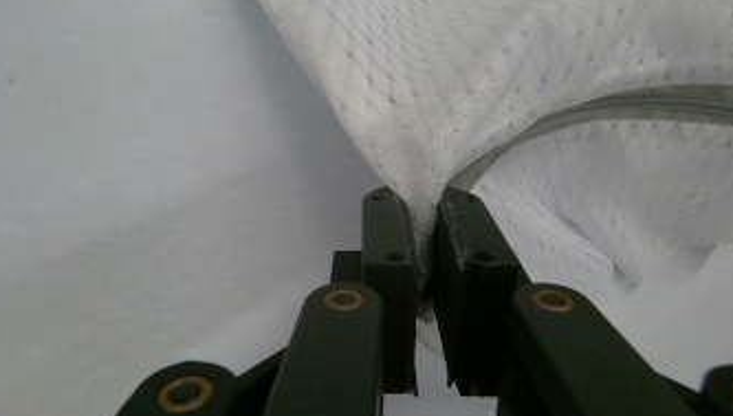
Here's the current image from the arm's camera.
Q1. What's the range from the camera to the spot at <212, 108>? No need to be exact.
A1. 14 centimeters

Q2. Please tell me the depth of the spot at <668, 115> as seen from the camera. No need to be exact.
A2. 17 centimeters

Q3. how far between the spot at <668, 115> and the spot at <549, 344>
No need to be exact.
A3. 14 centimeters

Q4. Give an estimate of the distance between the spot at <681, 214> and the spot at <637, 177>. No need to be exact.
A4. 3 centimeters

Q5. please estimate depth for the spot at <681, 214>
No need to be exact.
A5. 18 centimeters

Q6. Tell me if the spot at <555, 80> is beyond 6.1 centimeters from the camera. Answer yes or no.
A6. yes

Q7. Kindly provide the distance between the spot at <564, 322> and the spot at <555, 80>. No need to be exact.
A7. 10 centimeters

Q8. Judging by depth only, is the spot at <564, 322> nearer to the viewer than the spot at <637, 177>? Answer yes or no.
A8. yes

